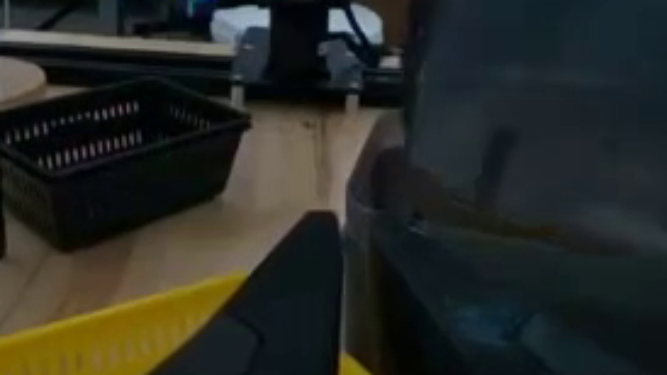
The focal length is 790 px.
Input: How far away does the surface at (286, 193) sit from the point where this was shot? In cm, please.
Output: 57.8
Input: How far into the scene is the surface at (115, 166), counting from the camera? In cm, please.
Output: 47.4
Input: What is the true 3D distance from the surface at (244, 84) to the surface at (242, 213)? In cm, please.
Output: 24.4
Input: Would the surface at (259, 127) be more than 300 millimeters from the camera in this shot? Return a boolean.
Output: true
